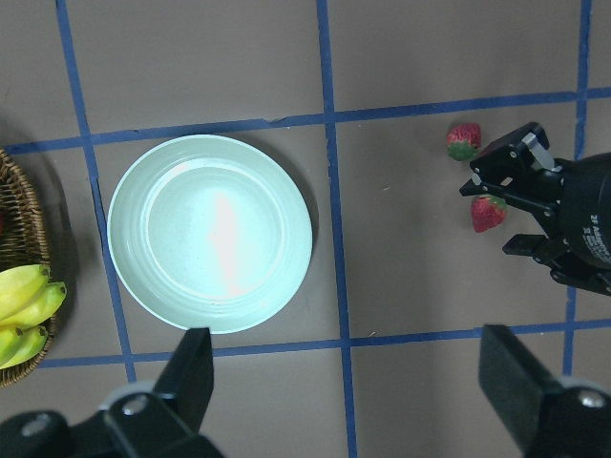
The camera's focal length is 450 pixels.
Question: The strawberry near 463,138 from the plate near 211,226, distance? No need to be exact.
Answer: 26 cm

